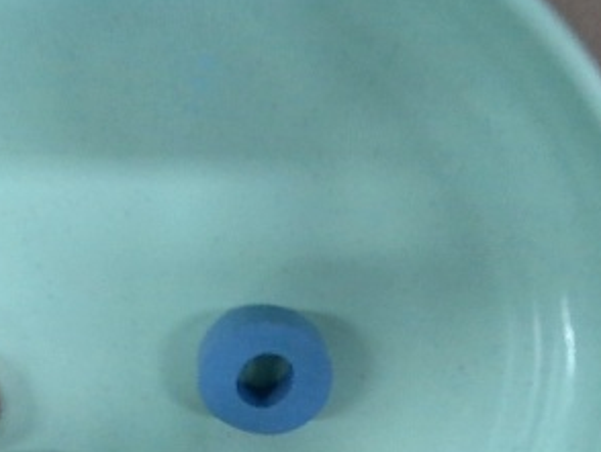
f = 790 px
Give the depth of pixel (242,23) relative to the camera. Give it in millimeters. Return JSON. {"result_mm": 129}
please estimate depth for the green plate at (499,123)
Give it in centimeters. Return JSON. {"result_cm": 13.1}
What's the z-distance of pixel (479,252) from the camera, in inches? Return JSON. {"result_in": 5.7}
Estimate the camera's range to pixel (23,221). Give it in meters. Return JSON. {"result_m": 0.138}
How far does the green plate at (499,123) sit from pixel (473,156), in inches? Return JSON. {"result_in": 0.3}
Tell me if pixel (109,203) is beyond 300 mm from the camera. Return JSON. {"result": false}
